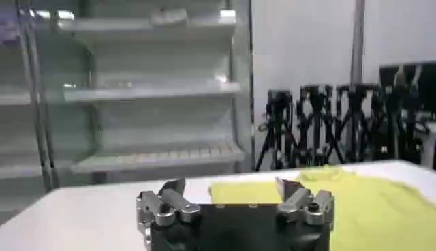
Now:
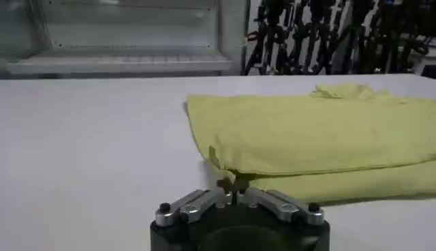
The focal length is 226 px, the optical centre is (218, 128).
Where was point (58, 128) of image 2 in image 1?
[112, 227]
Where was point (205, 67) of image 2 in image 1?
[222, 158]
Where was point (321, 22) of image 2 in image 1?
[322, 111]
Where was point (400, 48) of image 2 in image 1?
[404, 126]
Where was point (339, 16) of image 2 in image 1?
[339, 104]
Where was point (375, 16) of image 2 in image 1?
[373, 100]
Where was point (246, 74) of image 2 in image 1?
[262, 158]
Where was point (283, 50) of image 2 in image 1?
[290, 138]
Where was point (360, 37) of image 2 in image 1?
[361, 120]
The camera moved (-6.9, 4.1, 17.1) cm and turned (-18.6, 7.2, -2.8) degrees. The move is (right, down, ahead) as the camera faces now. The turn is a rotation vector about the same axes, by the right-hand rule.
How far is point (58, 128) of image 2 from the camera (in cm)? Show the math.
Match in image 1: (112, 227)
Lens distortion: small
Without the rotation = (112, 227) rotated by (18.6, -7.2, 2.8) degrees = (82, 146)
Parallax in x = 82 - 58 = 24 px
Pixels from centre = 82 - 218 = -136 px
Depth = (focal length × move right - pixels from centre × move ahead) / parallax = (226 × (-6.9) - (-136) × 17.1) / 24 = (-1559.4 - (-2325.6)) / 24 = 766.2 / 24 = 31.9 cm
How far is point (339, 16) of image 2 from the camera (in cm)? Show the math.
Match in image 1: (339, 104)
Lens distortion: small
Without the rotation = (339, 104) rotated by (18.6, -7.2, 2.8) degrees = (316, 34)
Parallax in x = 316 - 339 = -23 px
Pixels from centre = 316 - 218 = 98 px
Depth = (focal length × move right - pixels from centre × move ahead) / parallax = (226 × (-6.9) - 98 × 17.1) / (-23) = (-1559.4 - 1675.8) / (-23) = -3235.2 / (-23) = 140.7 cm
